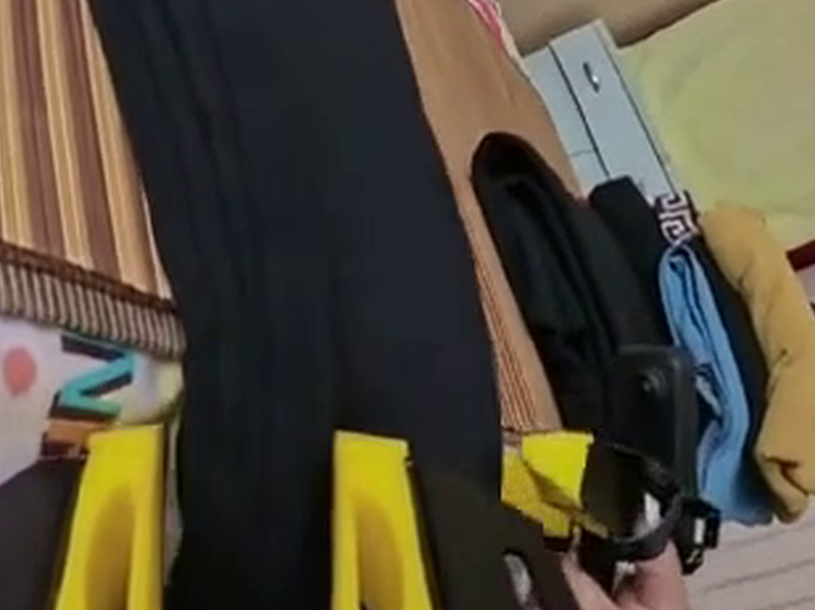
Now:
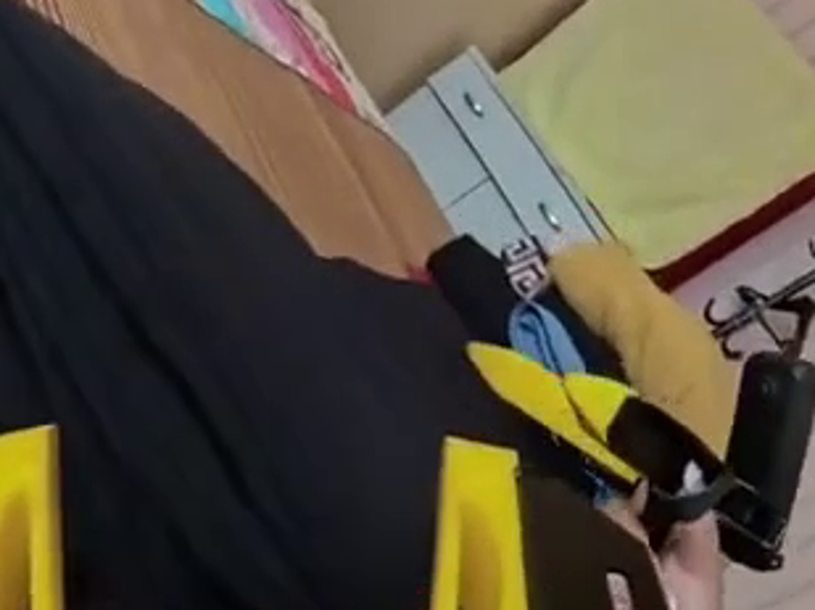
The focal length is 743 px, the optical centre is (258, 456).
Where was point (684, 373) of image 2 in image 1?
[798, 341]
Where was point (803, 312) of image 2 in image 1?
out of view
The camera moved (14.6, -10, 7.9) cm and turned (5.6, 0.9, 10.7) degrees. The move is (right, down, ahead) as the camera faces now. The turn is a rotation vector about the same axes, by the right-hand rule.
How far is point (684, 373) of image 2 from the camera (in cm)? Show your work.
Match in image 1: (798, 341)
Lens distortion: too large to triangulate
Depth by eye ≈ 73.1 cm
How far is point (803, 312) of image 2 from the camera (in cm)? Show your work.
Match in image 1: out of view, so can't triangulate
Depth by eye ≈ 210.6 cm
